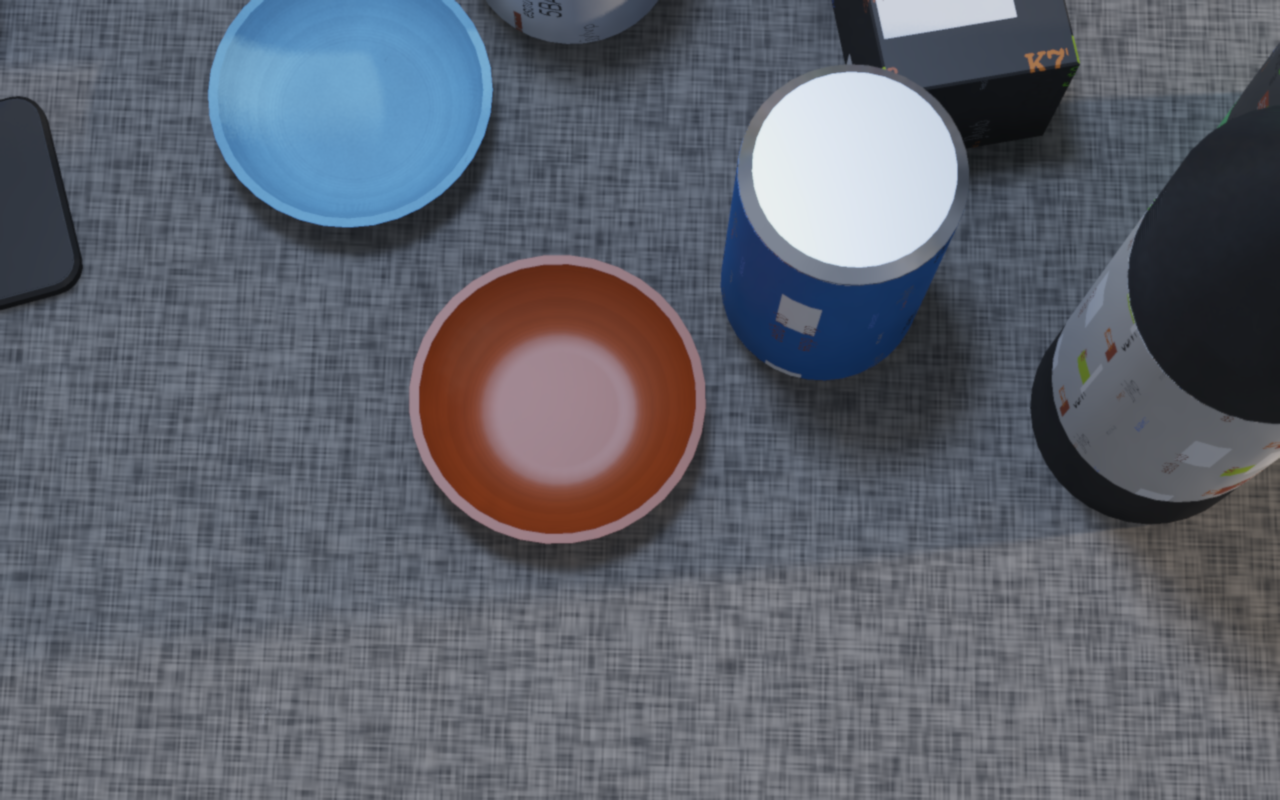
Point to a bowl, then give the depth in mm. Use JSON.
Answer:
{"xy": [557, 399], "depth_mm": 757}

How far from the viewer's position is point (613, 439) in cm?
75.5

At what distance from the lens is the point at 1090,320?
0.666 metres

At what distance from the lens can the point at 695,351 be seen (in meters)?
0.744

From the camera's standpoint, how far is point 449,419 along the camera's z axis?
750 millimetres

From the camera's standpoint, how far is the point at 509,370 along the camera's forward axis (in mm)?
760

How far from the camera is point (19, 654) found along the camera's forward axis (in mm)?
741

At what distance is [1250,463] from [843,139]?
0.149 m

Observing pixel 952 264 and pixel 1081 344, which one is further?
pixel 952 264

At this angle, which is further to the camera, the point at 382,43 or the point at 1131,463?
the point at 382,43

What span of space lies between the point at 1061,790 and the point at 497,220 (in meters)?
0.263

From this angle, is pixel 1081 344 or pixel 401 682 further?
pixel 401 682

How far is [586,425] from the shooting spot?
0.756 m

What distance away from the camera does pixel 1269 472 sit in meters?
0.758

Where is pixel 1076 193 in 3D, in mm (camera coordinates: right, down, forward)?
(148, -70, 780)

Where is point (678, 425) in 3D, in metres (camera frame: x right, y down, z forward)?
(0.012, 0.008, 0.745)

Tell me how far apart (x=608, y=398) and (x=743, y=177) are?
0.418 ft

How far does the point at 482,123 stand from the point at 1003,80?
0.171 m
